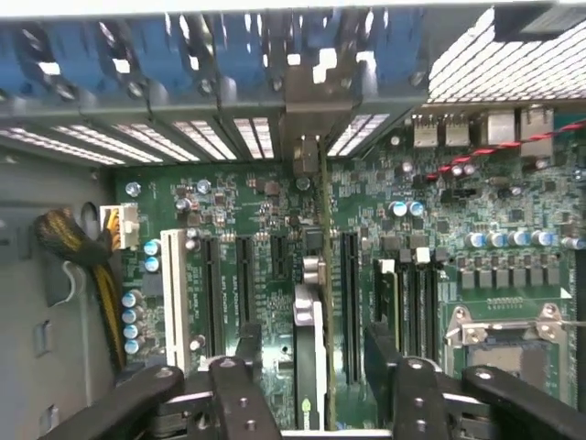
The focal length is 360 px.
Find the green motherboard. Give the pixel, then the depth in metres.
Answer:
(459,229), 0.217 metres

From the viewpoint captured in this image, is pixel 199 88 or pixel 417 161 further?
pixel 417 161

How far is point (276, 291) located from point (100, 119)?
0.136m

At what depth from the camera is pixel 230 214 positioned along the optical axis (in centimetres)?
21.4

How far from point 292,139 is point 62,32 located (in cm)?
8.6

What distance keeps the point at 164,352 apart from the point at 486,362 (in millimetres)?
195

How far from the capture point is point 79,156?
17.0 cm

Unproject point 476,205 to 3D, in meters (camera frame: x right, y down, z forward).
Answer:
(0.112, -0.011, 0.217)

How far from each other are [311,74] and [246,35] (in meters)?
0.023

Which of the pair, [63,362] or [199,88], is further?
[63,362]

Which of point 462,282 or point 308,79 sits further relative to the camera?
point 462,282

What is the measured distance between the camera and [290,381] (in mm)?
217

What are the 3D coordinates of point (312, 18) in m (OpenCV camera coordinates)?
(0.005, -0.053, 0.092)

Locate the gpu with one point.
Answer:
[313, 302]

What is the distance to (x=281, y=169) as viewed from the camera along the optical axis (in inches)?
8.43

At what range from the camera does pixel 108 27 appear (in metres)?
0.093

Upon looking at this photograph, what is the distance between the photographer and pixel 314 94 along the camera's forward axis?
10.6 centimetres

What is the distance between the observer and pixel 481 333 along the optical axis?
0.214 metres

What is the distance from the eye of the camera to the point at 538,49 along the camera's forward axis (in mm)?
121

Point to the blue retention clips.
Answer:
(183, 46)
